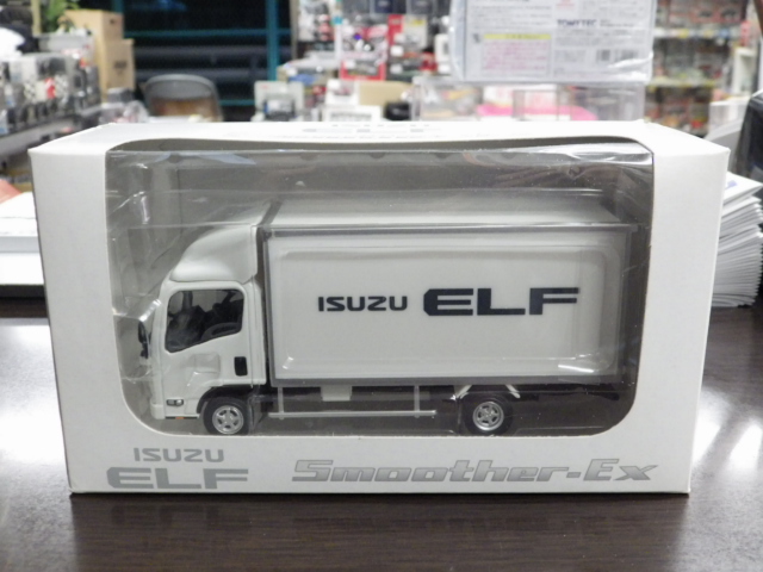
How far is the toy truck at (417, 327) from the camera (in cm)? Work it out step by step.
Edges: (152, 321), (621, 303)
Actual size ≈ 16.5 cm
Size in pixels = √((621 - 152)² + (321 - 303)²) = 469 px
Focal length ≈ 900 px
Depth = focal length × actual size / size in pixels = 900 × 16.5 / 469 = 31.7 cm
